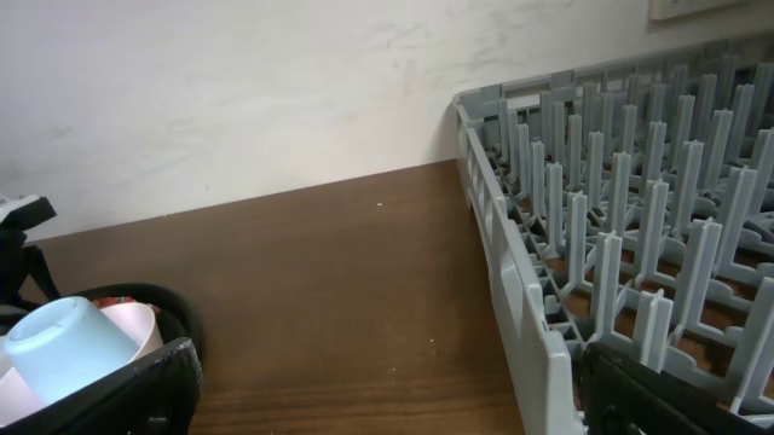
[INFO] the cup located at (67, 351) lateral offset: 9.3 in to the left
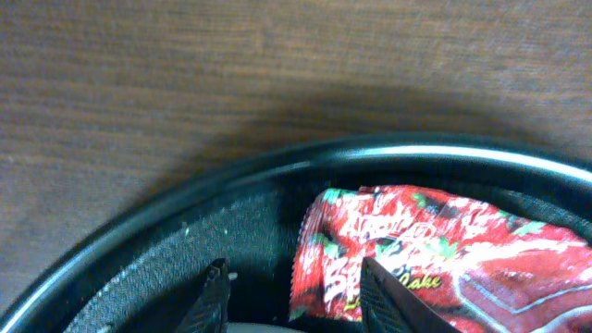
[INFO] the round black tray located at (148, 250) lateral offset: 2.2 in to the left
